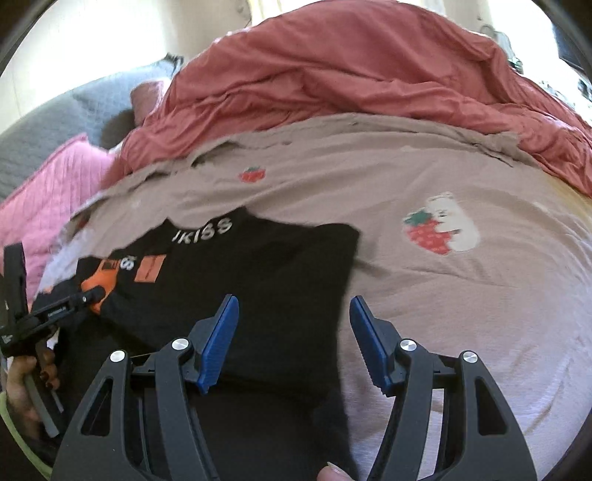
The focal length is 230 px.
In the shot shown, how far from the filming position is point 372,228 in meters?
0.237

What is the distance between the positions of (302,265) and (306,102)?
45.5 cm

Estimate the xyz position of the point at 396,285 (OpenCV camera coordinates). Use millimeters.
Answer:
(89, 36, 180)

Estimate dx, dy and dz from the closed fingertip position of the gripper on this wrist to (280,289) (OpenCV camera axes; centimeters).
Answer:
(-1.3, 0.4, 6.7)

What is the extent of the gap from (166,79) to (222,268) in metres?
1.265

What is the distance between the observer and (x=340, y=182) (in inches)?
12.08

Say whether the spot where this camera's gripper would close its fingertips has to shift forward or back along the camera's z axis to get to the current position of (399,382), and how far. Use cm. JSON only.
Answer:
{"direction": "back", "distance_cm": 7.0}

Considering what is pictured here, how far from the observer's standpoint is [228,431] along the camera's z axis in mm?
114

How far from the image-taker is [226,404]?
131 mm

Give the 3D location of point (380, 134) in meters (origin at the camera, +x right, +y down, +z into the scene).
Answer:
(0.162, -0.203, 0.366)

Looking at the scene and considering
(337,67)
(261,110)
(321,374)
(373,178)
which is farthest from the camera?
(261,110)

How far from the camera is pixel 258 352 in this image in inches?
6.24

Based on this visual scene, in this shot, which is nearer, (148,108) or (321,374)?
(321,374)

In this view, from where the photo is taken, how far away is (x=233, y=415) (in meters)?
0.124

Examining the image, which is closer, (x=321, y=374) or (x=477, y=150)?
(x=321, y=374)

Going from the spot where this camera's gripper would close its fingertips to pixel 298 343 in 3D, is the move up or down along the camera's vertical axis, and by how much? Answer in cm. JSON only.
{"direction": "down", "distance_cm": 3.8}

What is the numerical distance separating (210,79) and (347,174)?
1.533ft

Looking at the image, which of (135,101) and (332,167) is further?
(135,101)

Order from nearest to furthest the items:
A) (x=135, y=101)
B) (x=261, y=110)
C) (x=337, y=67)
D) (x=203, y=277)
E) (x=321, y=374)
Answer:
(x=321, y=374), (x=203, y=277), (x=337, y=67), (x=261, y=110), (x=135, y=101)

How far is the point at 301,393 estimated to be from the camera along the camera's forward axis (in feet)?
0.406

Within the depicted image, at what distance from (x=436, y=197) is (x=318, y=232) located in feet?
0.534

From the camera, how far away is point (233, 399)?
0.134m

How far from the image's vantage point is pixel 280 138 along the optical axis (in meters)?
0.451

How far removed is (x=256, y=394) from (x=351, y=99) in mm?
525

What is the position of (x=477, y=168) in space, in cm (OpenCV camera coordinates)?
(30.2, -12.2, 26.7)

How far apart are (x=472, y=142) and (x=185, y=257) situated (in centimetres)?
55.4

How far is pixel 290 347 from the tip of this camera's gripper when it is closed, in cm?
4.9
